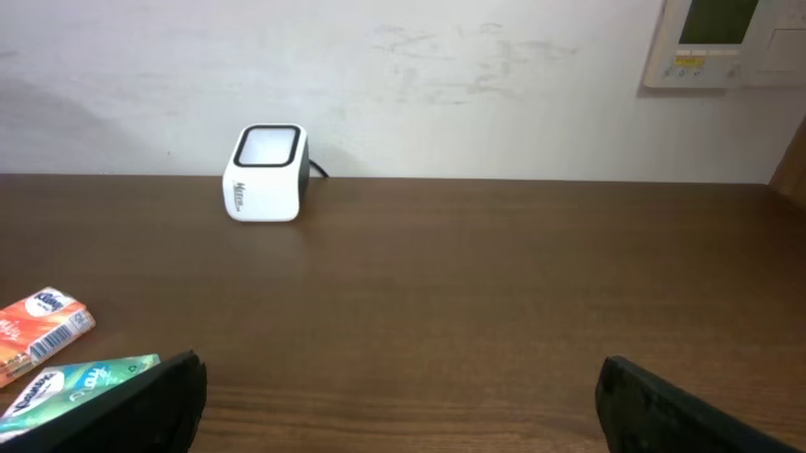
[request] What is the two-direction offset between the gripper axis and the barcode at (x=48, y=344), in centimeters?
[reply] 26.8 centimetres left; 13.9 centimetres down
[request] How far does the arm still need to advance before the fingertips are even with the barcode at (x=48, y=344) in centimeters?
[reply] 16.8 centimetres
